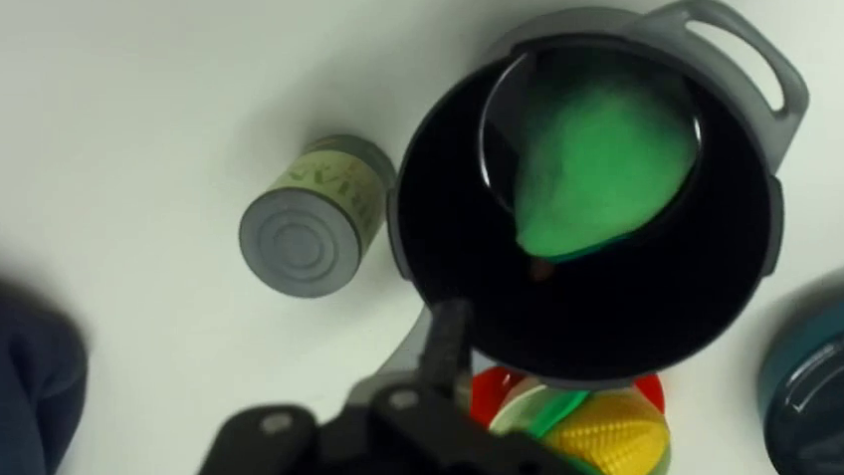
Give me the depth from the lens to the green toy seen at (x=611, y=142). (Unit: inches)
roughly 9.1 inches
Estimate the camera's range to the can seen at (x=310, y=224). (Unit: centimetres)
roughly 25.0 centimetres
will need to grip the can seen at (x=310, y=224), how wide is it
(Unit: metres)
roughly 0.041 metres
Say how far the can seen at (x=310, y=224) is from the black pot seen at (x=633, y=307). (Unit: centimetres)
roughly 11.9 centimetres
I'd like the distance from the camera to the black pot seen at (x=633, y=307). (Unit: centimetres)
roughly 26.9 centimetres
